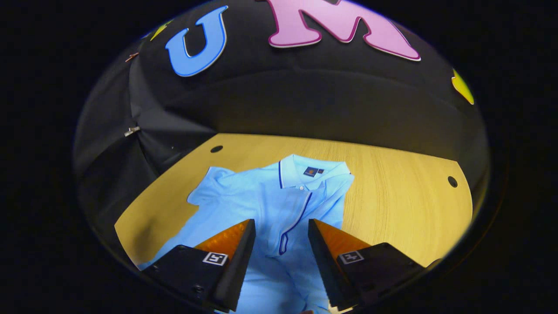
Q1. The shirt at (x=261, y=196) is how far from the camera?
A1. Roughly 278 mm from the viewpoint.

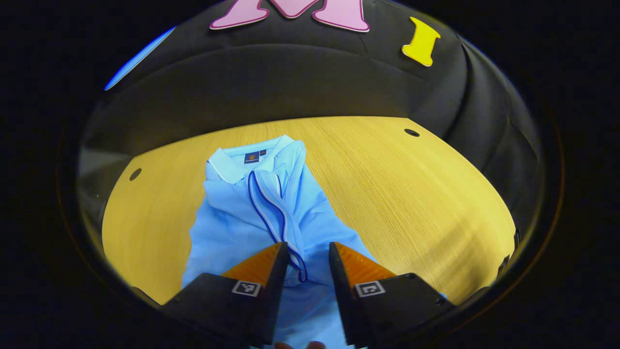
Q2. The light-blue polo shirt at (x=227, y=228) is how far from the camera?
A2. Roughly 159 mm from the viewpoint.

